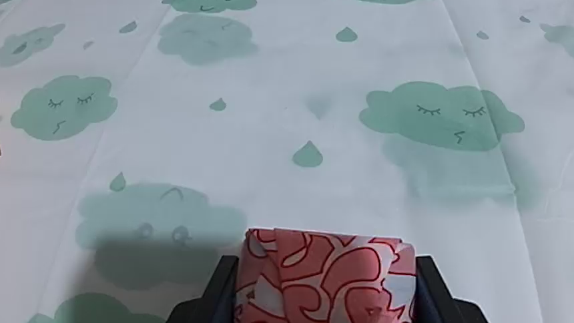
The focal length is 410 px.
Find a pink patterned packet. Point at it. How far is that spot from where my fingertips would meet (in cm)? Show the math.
Where the fingertips would meet: at (326, 270), depth ~ 12.9 cm
Pink patterned packet: at (306, 290), depth ~ 10.1 cm
Ahead = object depth - fingertip depth = 10.1 - 12.9 = -2.8 cm
Right of the fingertips ~ -0.5 cm
Down from the fingertips ~ -0.3 cm
Distance = sqrt(ahead**2 + right**2 + down**2) = sqrt((-2.8)**2 + (-0.5)**2 + (-0.3)**2) = 2.9 cm
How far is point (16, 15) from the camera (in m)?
0.26
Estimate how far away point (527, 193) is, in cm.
14.7
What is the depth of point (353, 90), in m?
0.18
